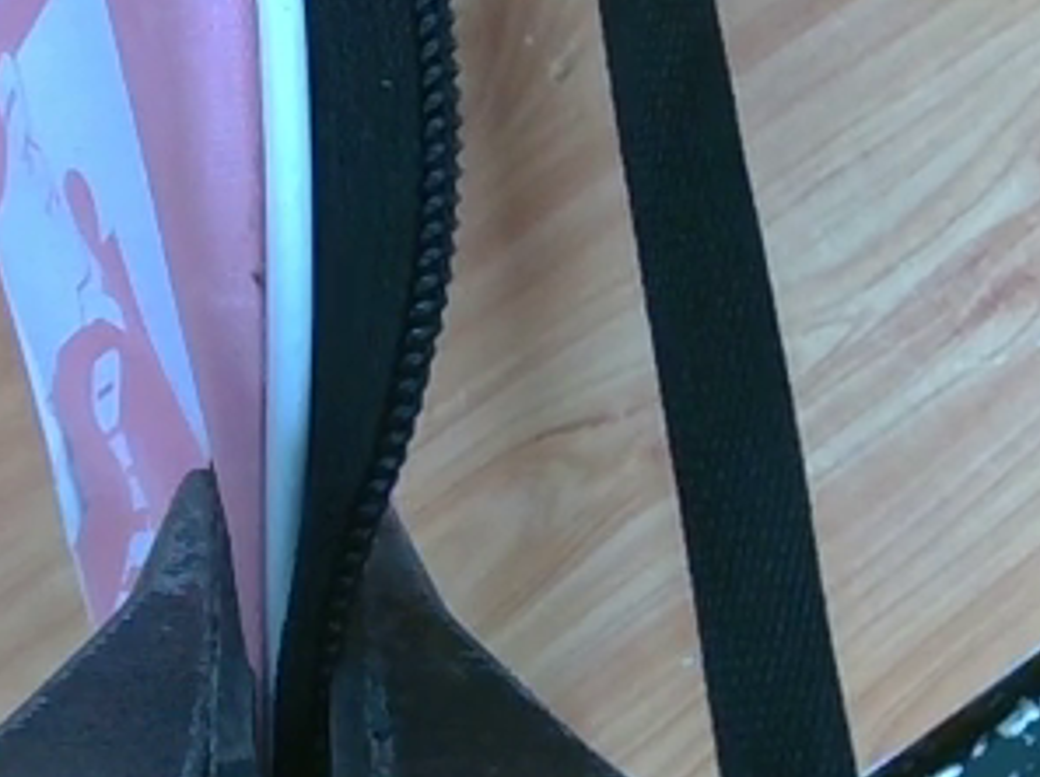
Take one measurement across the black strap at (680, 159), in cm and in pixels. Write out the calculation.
True size ≈ 2.3 cm
Edge pixels: (626, 167), (744, 150)
Size in pixels = √((744 − 626)² + (167 − 150)²) = 119 px
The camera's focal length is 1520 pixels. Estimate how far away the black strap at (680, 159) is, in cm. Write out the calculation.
Distance = focal length × true size ÷ size in pixels = 1520 × 2.3 ÷ 119 = 29.4 cm
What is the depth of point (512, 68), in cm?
29.6
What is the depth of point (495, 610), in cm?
29.7
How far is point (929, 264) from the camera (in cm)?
29.0
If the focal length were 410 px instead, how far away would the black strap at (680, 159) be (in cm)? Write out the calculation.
Distance = focal length × true size ÷ size in pixels = 410 × 2.3 ÷ 119 = 7.9 cm
